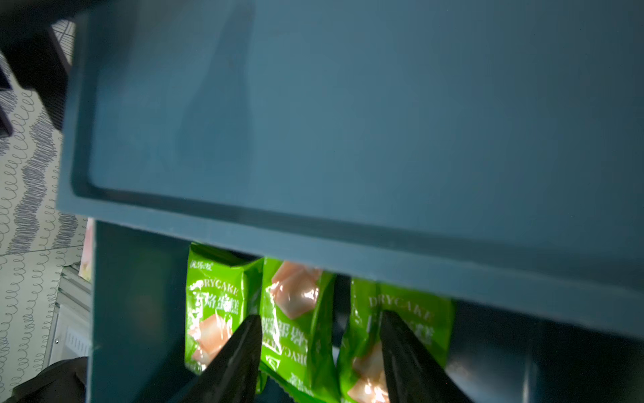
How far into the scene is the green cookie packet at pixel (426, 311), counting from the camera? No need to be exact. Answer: The green cookie packet at pixel (426, 311) is at a depth of 4 in.
